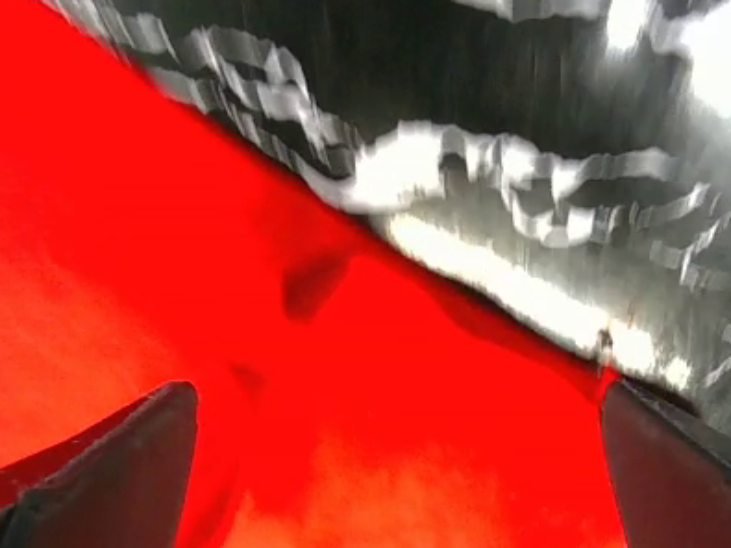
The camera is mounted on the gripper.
| lens-to-red cloth at <86, 265> distance | 19.9 cm |
| lens-to-point at <606, 526> distance | 20.3 cm |
| lens-to-point at <272, 460> distance | 21.8 cm |
| lens-to-point at <304, 36> distance | 15.9 cm |
